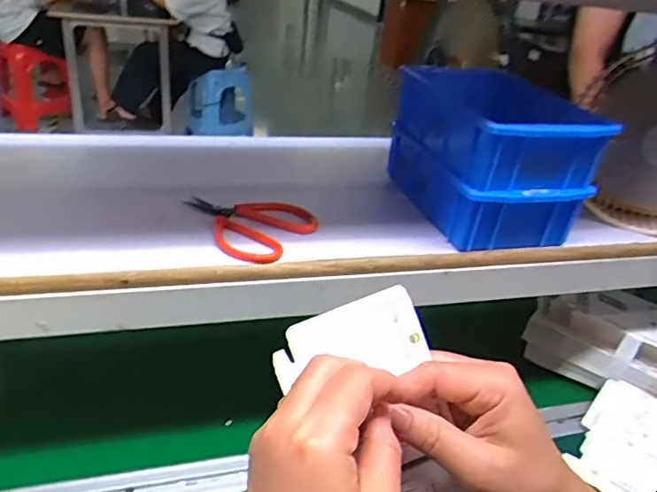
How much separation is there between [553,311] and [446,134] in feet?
1.046

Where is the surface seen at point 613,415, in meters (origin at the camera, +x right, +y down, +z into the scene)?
(0.316, 0.188, 0.609)

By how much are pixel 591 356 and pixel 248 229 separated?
456 millimetres

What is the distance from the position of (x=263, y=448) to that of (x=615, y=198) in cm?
52.0

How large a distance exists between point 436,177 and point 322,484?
0.371 meters

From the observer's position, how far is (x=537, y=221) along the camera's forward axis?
1.657 feet

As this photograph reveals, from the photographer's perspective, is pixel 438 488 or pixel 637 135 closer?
pixel 438 488

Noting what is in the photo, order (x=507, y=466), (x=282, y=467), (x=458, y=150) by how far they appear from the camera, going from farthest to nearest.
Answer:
(x=458, y=150), (x=507, y=466), (x=282, y=467)

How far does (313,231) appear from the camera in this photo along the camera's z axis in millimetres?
507

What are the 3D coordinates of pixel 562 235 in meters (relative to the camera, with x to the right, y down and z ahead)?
(0.227, -0.010, 0.533)

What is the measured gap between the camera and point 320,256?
482mm

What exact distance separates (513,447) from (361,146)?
1.593ft

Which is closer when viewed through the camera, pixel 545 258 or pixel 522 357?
pixel 545 258

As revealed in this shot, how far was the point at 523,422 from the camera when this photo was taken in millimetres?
294

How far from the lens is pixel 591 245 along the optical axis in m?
0.541

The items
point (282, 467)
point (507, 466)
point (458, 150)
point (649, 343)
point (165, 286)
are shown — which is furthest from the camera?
point (649, 343)

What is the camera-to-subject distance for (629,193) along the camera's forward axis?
60.1cm

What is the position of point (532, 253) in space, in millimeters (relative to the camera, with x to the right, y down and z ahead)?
(194, 7, 521)

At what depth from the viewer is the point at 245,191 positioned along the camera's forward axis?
0.604 m

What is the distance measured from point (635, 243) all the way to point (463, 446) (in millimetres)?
374

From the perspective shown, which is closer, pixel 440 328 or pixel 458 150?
pixel 458 150

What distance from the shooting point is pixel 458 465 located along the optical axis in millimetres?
288

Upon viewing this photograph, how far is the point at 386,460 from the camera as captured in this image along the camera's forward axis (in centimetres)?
26.5
